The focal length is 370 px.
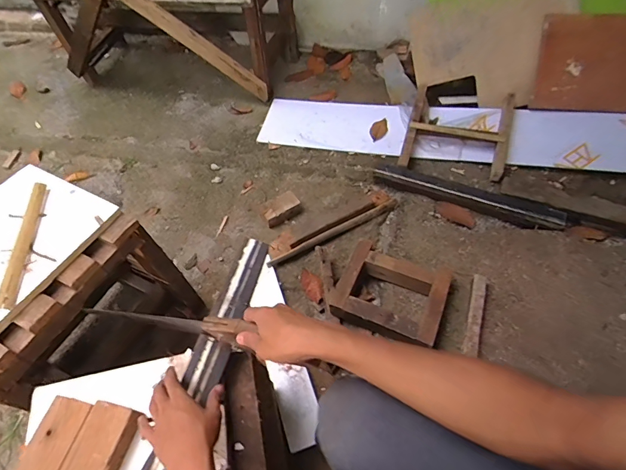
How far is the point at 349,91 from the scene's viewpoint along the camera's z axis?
1.508 metres

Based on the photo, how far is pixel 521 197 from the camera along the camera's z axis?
1.069m

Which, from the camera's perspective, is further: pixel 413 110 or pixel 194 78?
pixel 194 78

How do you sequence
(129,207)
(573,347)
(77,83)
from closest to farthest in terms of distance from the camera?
(573,347), (129,207), (77,83)

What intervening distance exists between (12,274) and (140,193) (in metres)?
0.705

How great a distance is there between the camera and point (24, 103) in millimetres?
1640

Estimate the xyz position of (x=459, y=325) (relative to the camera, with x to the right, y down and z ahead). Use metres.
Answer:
(0.356, 0.220, 0.911)

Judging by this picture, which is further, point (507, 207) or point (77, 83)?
point (77, 83)

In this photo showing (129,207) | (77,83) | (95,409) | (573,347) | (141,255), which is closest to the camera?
(95,409)

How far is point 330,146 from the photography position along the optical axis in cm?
133.2

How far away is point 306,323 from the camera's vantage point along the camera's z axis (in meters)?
0.412

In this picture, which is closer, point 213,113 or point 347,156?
point 347,156

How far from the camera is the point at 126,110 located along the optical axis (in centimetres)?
154.0

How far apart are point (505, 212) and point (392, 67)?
2.508 ft

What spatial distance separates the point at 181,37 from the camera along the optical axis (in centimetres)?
130.7

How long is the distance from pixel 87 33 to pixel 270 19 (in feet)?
2.271

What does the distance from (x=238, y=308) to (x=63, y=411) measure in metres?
0.275

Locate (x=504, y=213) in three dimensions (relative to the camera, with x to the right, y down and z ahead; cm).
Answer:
(54.8, -6.2, 107.2)

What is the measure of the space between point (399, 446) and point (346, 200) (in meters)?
0.857

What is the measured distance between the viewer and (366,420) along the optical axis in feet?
1.269

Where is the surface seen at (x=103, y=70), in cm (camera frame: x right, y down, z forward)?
(-95.5, -75.1, 171.0)

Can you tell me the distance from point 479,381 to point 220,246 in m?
0.900

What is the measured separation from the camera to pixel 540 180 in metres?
1.120
